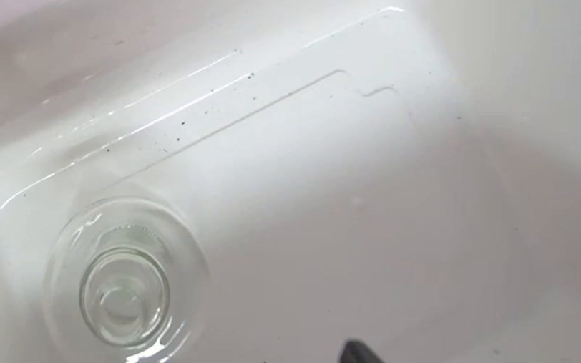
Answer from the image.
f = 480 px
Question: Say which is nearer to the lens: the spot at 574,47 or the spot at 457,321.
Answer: The spot at 574,47, I think.

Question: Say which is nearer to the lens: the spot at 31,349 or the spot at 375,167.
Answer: The spot at 31,349, I think.

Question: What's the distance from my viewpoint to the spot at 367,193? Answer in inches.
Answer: The camera is 11.9 inches from the spot at 367,193.

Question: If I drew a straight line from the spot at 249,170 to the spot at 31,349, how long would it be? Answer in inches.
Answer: 6.0 inches

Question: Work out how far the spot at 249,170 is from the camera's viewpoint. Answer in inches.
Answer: It's roughly 11.2 inches from the lens.

